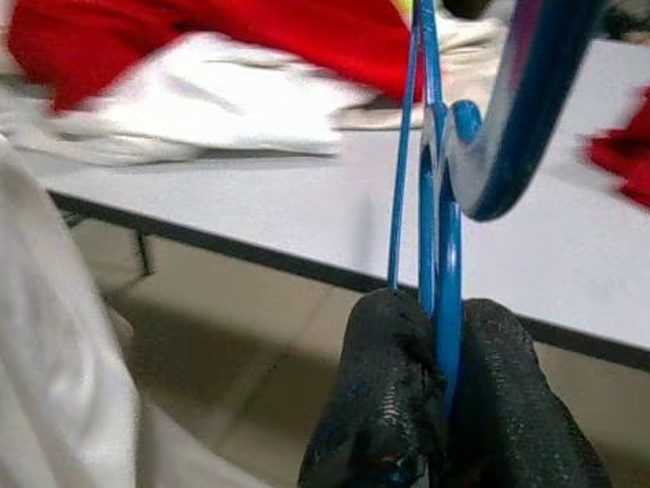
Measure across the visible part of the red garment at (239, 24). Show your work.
True size ≈ 31.3 cm
Endpoints: (8, 33), (401, 19)
Size in the image = sqrt((401 - 8)^2 + (33 - 19)^2) = 393 px
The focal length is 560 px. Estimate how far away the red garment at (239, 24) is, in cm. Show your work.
Depth = focal length * true size / size in the image = 560 * 31.3 / 393 = 44.6 cm
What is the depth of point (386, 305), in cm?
8.3
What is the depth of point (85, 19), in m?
0.41
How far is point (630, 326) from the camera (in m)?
0.30
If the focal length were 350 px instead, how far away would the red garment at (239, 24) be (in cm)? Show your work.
Depth = focal length * true size / size in the image = 350 * 31.3 / 393 = 27.9 cm
